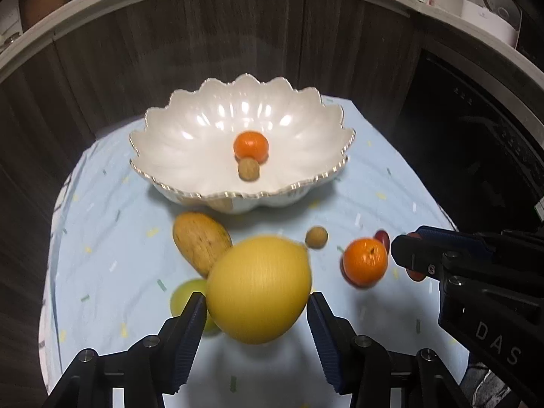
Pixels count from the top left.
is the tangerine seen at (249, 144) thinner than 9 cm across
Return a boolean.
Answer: True
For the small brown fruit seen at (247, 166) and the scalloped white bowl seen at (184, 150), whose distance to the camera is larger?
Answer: scalloped white bowl
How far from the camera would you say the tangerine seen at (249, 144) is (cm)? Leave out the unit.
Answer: 27.0
